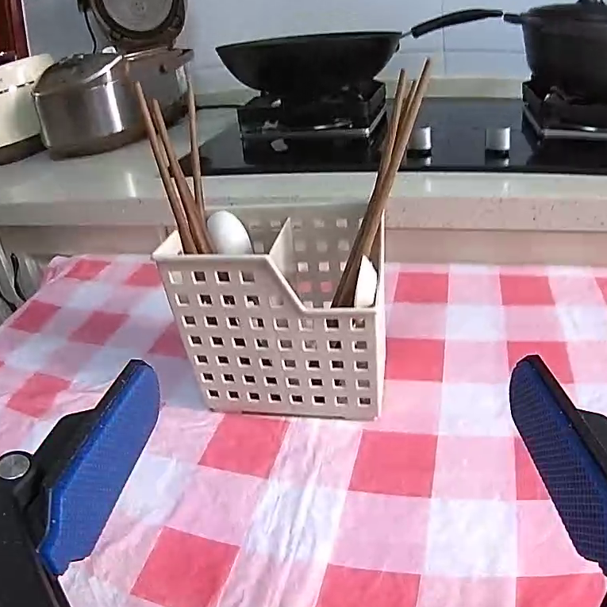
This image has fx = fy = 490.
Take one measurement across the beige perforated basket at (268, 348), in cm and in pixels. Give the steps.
Physical size ≈ 16.1 cm
Opposite edges: (268, 208), (268, 413)
Size in the image = 413 - 208 = 205 px
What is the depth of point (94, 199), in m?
0.61
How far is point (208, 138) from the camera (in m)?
0.85
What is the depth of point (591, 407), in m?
0.34
